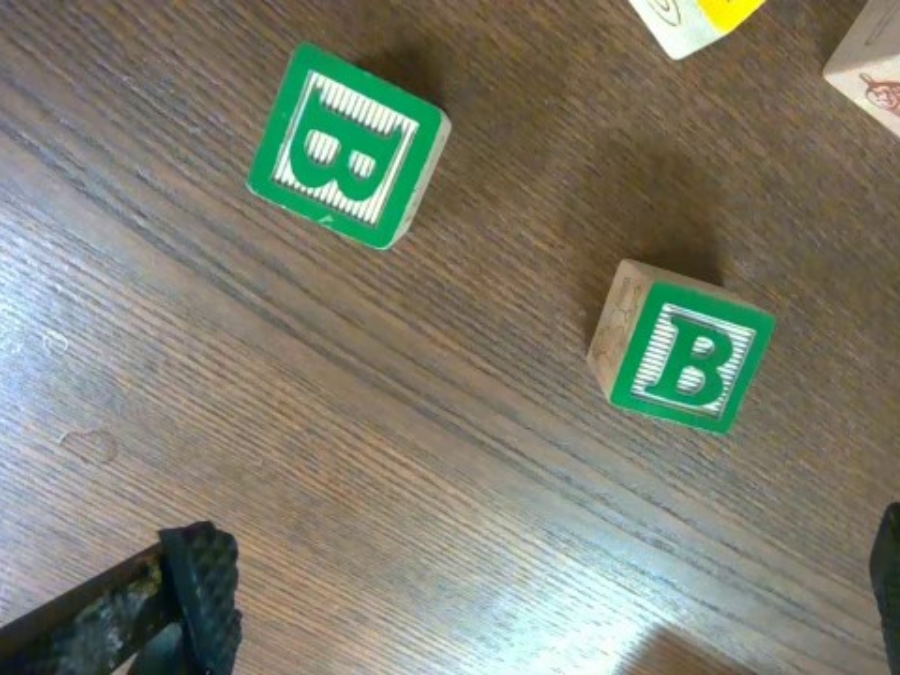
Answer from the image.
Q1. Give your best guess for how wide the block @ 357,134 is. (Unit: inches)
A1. Approx. 1.2 in.

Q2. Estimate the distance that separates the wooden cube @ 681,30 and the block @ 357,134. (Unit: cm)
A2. Approx. 7.2 cm.

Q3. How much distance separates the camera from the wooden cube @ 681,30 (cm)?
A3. Approx. 13.1 cm.

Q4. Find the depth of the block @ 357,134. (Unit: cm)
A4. Approx. 11.7 cm.

